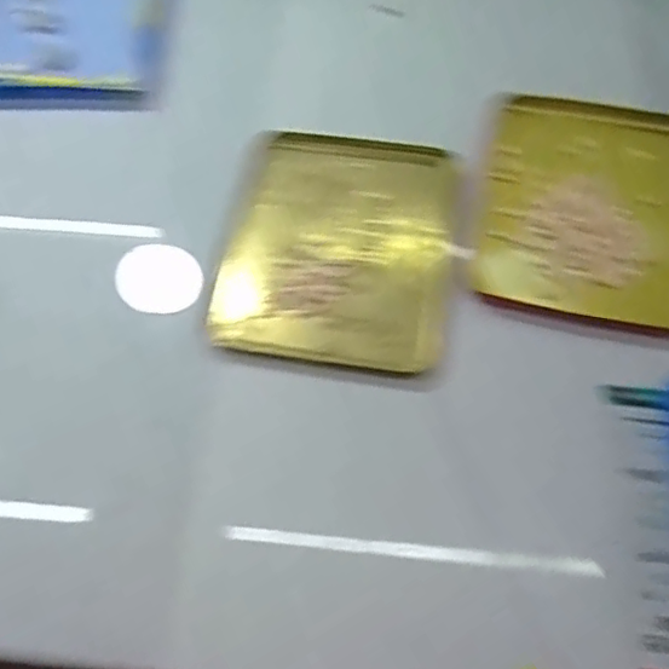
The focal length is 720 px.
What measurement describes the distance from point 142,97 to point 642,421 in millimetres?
584

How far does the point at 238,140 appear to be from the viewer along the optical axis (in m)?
0.78

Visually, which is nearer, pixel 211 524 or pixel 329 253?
pixel 211 524

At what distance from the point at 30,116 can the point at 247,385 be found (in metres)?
0.40

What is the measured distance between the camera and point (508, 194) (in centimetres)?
68.4

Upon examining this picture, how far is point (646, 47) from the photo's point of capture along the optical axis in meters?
0.78

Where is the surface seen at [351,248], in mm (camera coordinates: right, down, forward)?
(15, -79, 667)

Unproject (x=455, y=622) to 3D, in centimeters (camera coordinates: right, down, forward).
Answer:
(8.7, 20.7, 53.1)

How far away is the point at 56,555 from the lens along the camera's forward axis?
560 millimetres

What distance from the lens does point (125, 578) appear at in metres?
0.56

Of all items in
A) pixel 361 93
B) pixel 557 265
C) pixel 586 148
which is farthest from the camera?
pixel 361 93

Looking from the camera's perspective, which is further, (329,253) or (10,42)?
(10,42)

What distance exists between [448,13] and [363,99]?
144 mm

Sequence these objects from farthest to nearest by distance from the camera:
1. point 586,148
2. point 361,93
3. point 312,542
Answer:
point 361,93, point 586,148, point 312,542

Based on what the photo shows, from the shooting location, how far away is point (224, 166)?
793mm

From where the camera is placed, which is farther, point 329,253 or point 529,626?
point 329,253

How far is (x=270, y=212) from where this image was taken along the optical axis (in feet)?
2.24

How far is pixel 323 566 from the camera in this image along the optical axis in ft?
1.86

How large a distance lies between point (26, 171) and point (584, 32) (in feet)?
2.07

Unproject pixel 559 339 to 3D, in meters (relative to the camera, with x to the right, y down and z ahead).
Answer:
(0.188, 0.004, 0.613)

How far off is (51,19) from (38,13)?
2.0 centimetres

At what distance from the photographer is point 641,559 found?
551 mm

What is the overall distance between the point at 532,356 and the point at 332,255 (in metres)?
0.20
